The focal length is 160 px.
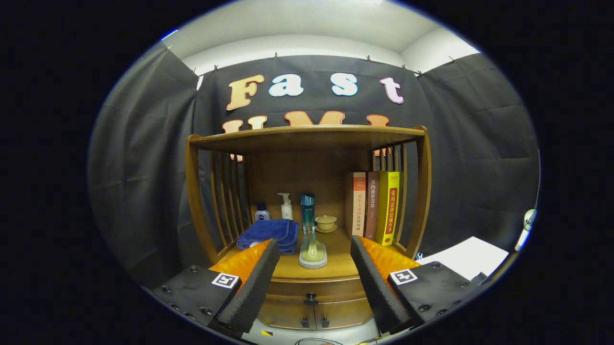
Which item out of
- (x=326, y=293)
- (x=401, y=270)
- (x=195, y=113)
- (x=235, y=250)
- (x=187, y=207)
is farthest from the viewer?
(x=195, y=113)

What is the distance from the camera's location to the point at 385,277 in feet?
0.225

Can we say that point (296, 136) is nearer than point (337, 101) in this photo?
Yes

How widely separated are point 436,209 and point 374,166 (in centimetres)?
91.4

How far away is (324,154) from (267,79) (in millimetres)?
876

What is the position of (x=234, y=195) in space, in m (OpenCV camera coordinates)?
(-0.292, 0.072, 0.548)

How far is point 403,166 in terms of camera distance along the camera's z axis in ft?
1.330

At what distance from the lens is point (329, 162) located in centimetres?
66.5

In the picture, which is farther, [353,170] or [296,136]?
[353,170]

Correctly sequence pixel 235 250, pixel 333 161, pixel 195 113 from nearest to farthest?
1. pixel 235 250
2. pixel 333 161
3. pixel 195 113

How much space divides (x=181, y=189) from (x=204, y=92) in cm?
91.8

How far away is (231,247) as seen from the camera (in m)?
0.444

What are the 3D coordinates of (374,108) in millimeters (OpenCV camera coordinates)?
(449, -576, 952)

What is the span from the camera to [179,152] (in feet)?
2.505

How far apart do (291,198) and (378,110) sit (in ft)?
2.991

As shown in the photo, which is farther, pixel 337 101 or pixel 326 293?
pixel 337 101

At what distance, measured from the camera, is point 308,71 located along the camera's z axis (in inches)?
37.13

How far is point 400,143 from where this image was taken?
16.26 inches

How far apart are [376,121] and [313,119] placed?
0.428 m

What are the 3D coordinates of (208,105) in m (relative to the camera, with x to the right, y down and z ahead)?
(-0.789, -0.647, 0.887)

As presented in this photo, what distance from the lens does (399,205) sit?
0.433 meters

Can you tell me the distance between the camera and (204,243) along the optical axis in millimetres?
313

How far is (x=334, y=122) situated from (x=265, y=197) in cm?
64.9
